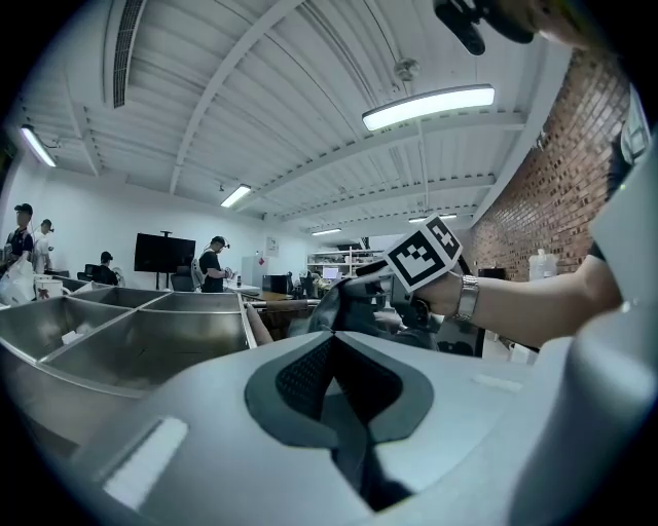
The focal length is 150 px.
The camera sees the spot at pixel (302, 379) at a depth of 2.8in.
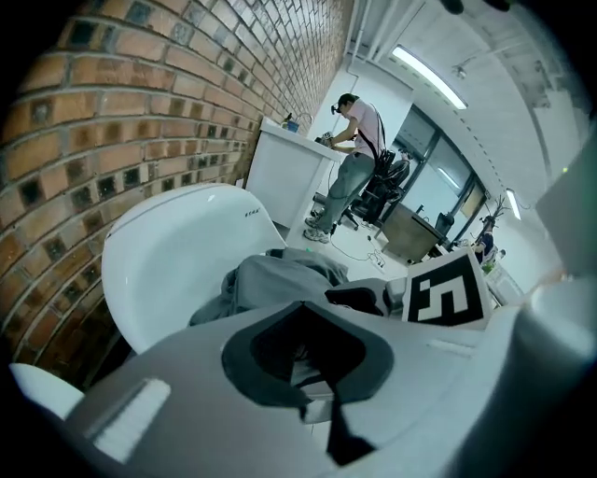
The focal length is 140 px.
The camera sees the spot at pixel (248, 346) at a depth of 2.0in.
